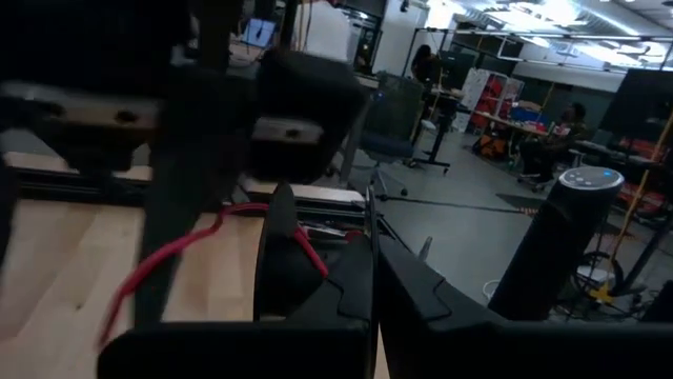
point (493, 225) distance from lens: 11 feet
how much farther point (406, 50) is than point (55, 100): 16 feet
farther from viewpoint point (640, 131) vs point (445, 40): Point (445, 40)
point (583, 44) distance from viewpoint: 15 feet
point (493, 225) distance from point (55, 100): 11 feet
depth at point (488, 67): 17 feet
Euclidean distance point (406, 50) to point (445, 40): 2 feet
